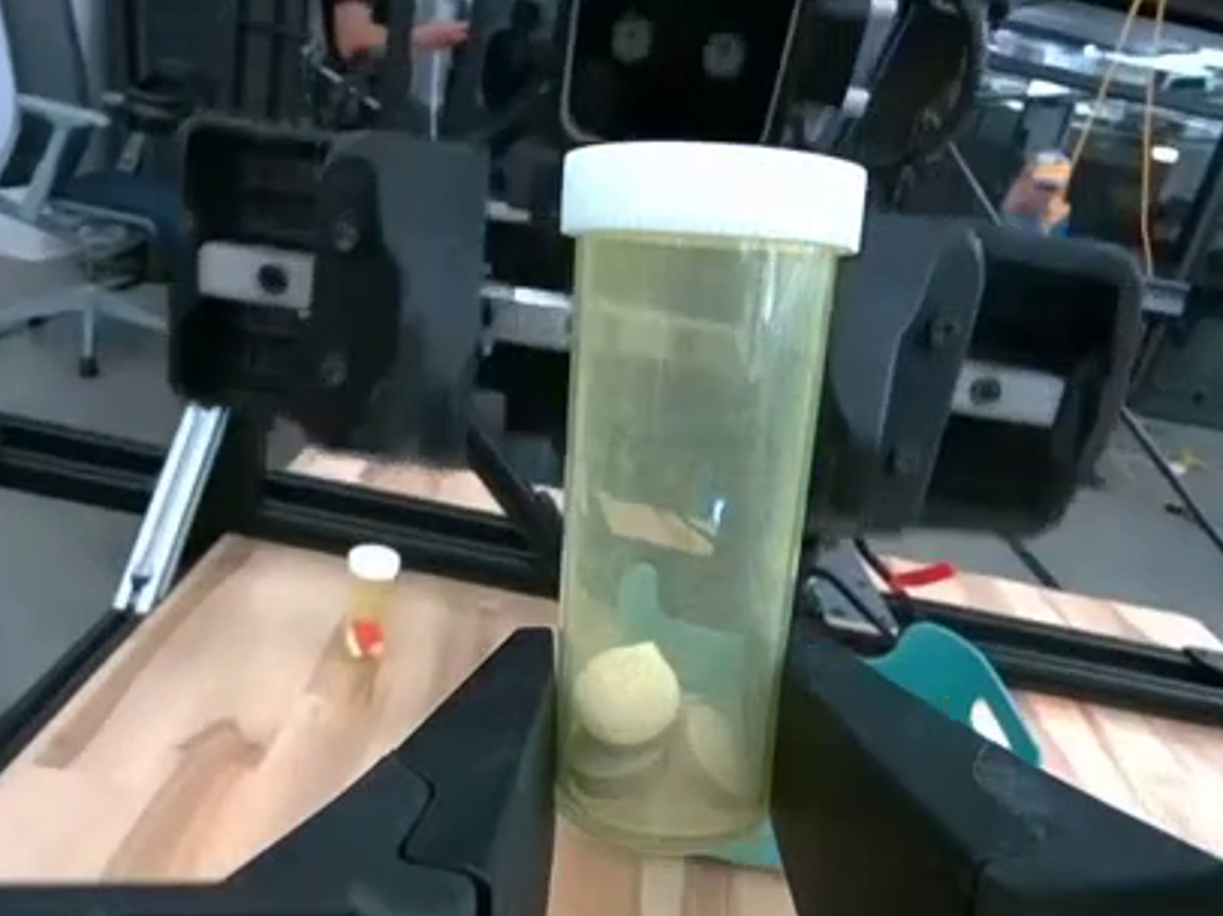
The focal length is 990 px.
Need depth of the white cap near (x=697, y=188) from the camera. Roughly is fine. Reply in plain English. The estimated depth of the white cap near (x=697, y=188) from the camera is 8 cm.
